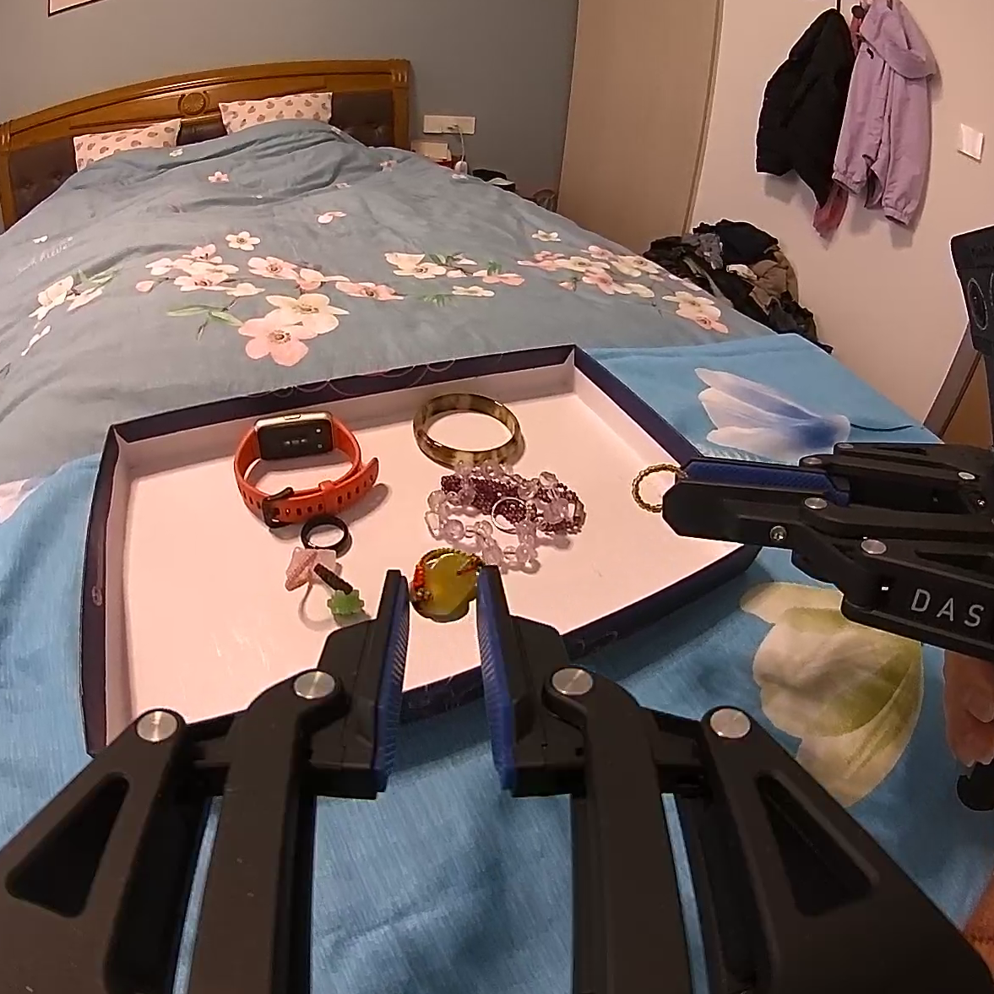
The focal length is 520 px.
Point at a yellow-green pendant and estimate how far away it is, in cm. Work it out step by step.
Pixel: (444, 576)
Endpoints: (433, 619), (454, 549)
Size in the image = √((454 − 433)² + (619 − 549)²) = 73 px
True size ≈ 1.9 cm
Depth = focal length × true size ÷ size in the image = 520 × 1.9 ÷ 73 = 13.5 cm
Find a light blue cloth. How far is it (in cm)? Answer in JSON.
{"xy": [440, 881], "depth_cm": 12.5}
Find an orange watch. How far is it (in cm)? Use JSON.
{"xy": [290, 435], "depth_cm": 26.9}
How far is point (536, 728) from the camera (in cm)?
7.4
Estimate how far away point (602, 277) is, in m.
0.81
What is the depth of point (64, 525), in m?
0.22
